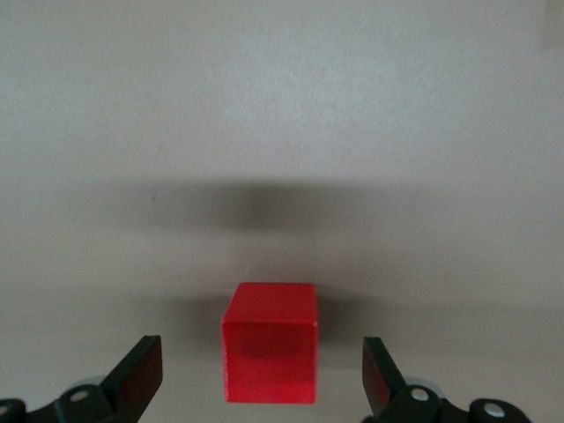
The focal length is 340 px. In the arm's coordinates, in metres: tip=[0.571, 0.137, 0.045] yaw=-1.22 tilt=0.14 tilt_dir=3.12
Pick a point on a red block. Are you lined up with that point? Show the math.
Red block: pixel (269, 342)
Where the gripper would land: (264, 336)
Error right in the picture ≈ 0.002 m
Error up in the picture ≈ -0.004 m
Picture right, in the arm's axes = (cos(yaw), sin(yaw)) = (cos(-1.22), sin(-1.22)) = (0.344, -0.939)
Picture up, in the arm's axes = (-sin(yaw), cos(yaw)) = (0.939, 0.344)
Move = error right * picture right + error up * picture up = 0.002 * (0.344, -0.939) + (-0.004) * (0.939, 0.344) = (-0.003, -0.003) m
New position = tip + move = (0.571, 0.137) + (-0.003, -0.003) = (0.568, 0.134) m
Length of the move = sqrt((-0.003)^2 + (-0.003)^2) = 0.004 m
Lined up (within 0.02 m)? 0.004 < 0.02, so yes
